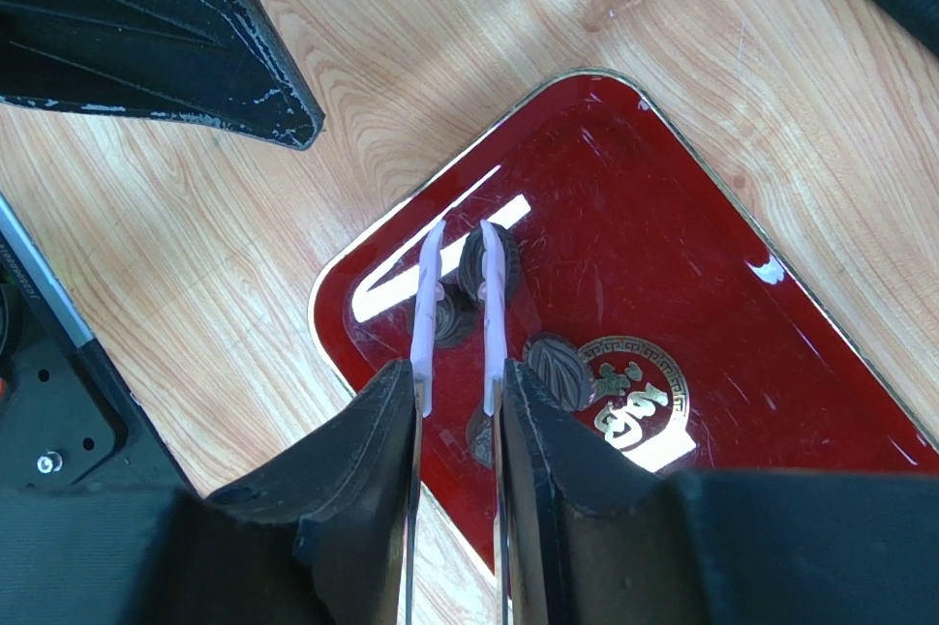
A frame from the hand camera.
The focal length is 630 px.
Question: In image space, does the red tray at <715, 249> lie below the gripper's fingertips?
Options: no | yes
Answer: no

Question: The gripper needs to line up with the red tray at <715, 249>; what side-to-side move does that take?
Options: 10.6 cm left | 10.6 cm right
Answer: 10.6 cm right

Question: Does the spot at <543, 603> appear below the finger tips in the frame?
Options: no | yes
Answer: yes

